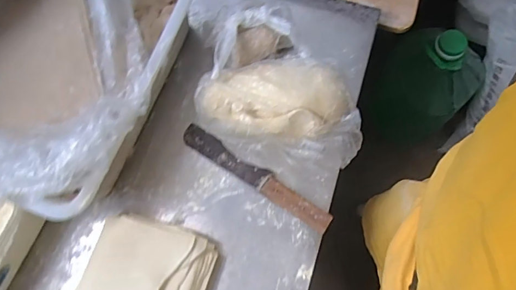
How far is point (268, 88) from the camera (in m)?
0.571
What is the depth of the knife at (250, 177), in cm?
61.0
